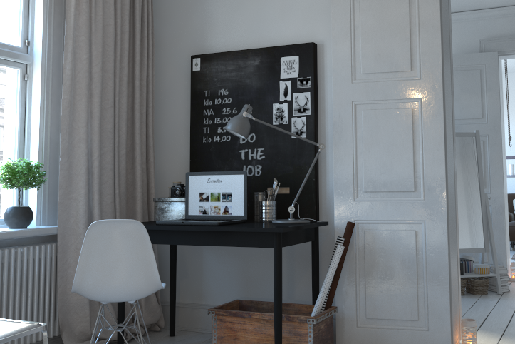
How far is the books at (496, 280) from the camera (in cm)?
583.4
